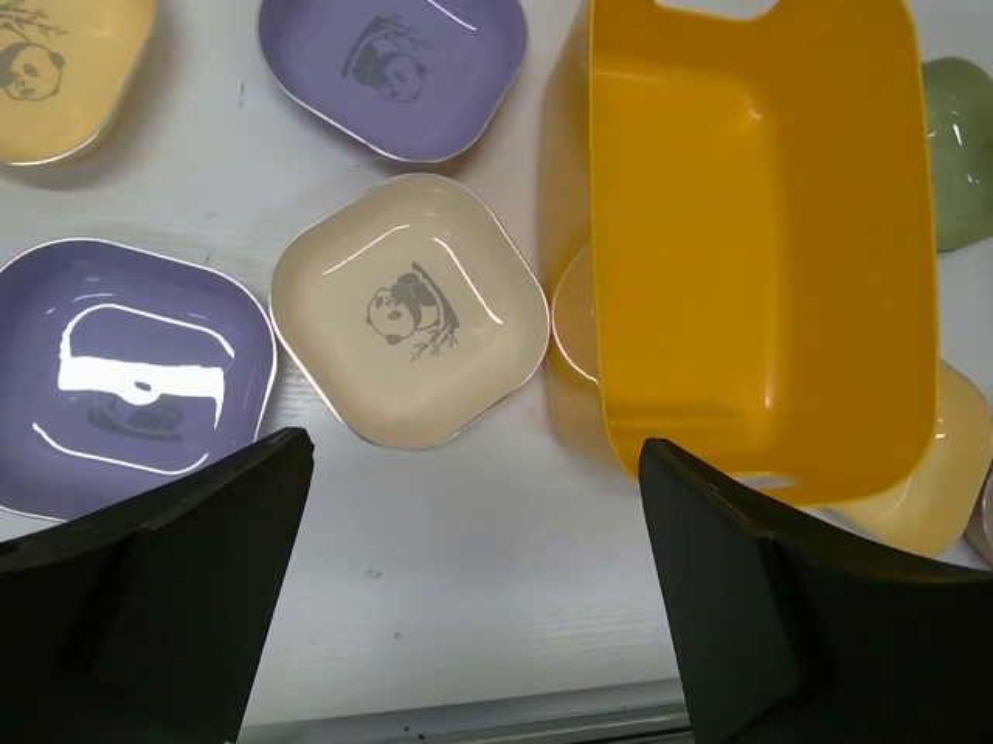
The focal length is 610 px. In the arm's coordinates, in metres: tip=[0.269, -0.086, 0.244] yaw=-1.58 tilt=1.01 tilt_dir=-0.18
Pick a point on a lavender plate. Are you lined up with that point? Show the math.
Lavender plate: at (411, 76)
Where the gripper would land if lowered vertically: (389, 442)
Offset right in the picture ≈ 0.009 m
Offset up in the picture ≈ 0.234 m
Picture right, in the arm's axes = (cos(yaw), sin(yaw)) = (cos(-1.58), sin(-1.58)) = (-0.009, -1.000)
Picture up, in the arm's axes = (-sin(yaw), cos(yaw)) = (1.000, -0.009)
Move = offset right × picture right + offset up × picture up = 0.009 × (-0.009, -1.000) + 0.234 × (1.000, -0.009) = (0.234, -0.011) m
Goal = tip + move = (0.269, -0.086) + (0.234, -0.011) = (0.503, -0.097) m
Distance to move = √(0.234² + (-0.011)²) = 0.234 m
Lined up (within 0.02 m)? 0.234 ≥ 0.02, so no
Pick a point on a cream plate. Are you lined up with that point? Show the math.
Cream plate: at (408, 309)
Where the gripper would land if lowered vertically: (389, 442)
Offset right in the picture ≈ 0.011 m
Offset up in the picture ≈ 0.083 m
Picture right, in the arm's axes = (cos(yaw), sin(yaw)) = (cos(-1.58), sin(-1.58)) = (-0.009, -1.000)
Picture up, in the arm's axes = (-sin(yaw), cos(yaw)) = (1.000, -0.009)
Move = offset right × picture right + offset up × picture up = 0.011 × (-0.009, -1.000) + 0.083 × (1.000, -0.009) = (0.083, -0.012) m
Goal = tip + move = (0.269, -0.086) + (0.083, -0.012) = (0.352, -0.098) m
Distance to move = √(0.083² + (-0.012)²) = 0.084 m
Lined up (within 0.02 m)? 0.084 ≥ 0.02, so no
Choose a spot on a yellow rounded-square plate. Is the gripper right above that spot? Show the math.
Yellow rounded-square plate: at (70, 53)
Where the gripper would land if lowered vertically: (389, 442)
Offset right in the picture ≈ -0.183 m
Offset up in the picture ≈ 0.215 m
Picture right, in the arm's axes = (cos(yaw), sin(yaw)) = (cos(-1.58), sin(-1.58)) = (-0.009, -1.000)
Picture up, in the arm's axes = (-sin(yaw), cos(yaw)) = (1.000, -0.009)
Move = offset right × picture right + offset up × picture up = -0.183 × (-0.009, -1.000) + 0.215 × (1.000, -0.009) = (0.217, 0.181) m
Goal = tip + move = (0.269, -0.086) + (0.217, 0.181) = (0.486, 0.095) m
Distance to move = √(0.217² + 0.181²) = 0.283 m
Lined up (within 0.02 m)? 0.283 ≥ 0.02, so no
